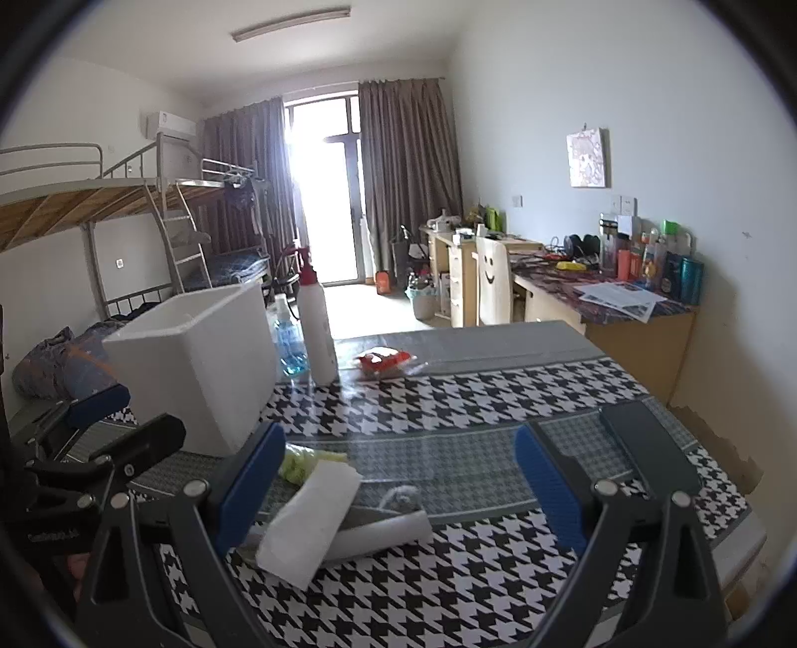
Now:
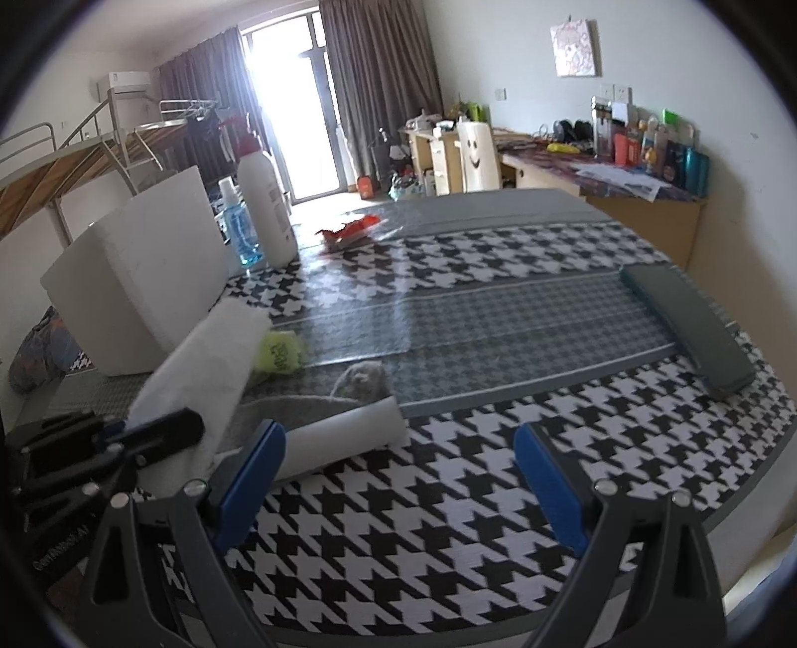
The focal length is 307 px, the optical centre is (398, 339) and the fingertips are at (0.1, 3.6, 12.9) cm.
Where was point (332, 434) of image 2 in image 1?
[380, 532]
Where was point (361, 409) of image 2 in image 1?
[401, 518]
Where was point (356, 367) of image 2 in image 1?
[400, 491]
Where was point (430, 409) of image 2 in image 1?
[447, 520]
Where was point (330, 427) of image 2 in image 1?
[379, 527]
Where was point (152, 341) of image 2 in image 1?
[219, 437]
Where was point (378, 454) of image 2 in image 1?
[411, 547]
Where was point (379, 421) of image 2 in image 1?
[413, 526]
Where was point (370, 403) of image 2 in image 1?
[407, 514]
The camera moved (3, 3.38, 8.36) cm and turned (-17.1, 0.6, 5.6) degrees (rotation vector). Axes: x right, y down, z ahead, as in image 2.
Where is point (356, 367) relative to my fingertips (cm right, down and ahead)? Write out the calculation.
In image 1: (400, 491)
Lens distortion: small
Without the rotation = (400, 491) rotated by (17.1, -0.6, -5.6) degrees = (406, 388)
Disparity in x = 406 - 356 = 50 px
Pixels from centre = 406 - 398 = 8 px
Depth = (focal length * move right - pixels from centre * move ahead) / disparity = (307 * 3 - 8 * 8.36) / 50 = (921 - 66.88) / 50 = 854.12 / 50 = 17.1 cm
Right of the camera = (x - centre x) * depth / focal length = (356 - 398) * 17.1 / 307 = -2.3 cm
Down from the camera = (y - centre y) * depth / focal length = (367 - 339) * 17.1 / 307 = 1.6 cm
Offset = (right, down, depth) - fingertips = (-2.3, 1.6, 17.1) - (0.1, 3.6, 12.9) = (-2.4, -2.0, 4.2) cm
Between the fingers? no
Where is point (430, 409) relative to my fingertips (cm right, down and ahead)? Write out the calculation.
In image 1: (447, 520)
Lens distortion: too large to triangulate
Estimated depth ~ 16.3 cm
Right of the camera = (x - centre x) * depth / focal length = (430 - 398) * 16.3 / 307 = 1.7 cm
Down from the camera = (y - centre y) * depth / focal length = (409 - 339) * 16.3 / 307 = 3.7 cm
Offset = (right, down, depth) - fingertips = (1.7, 3.7, 16.3) - (0.1, 3.6, 12.9) = (1.6, 0.1, 3.4) cm
Between the fingers? no
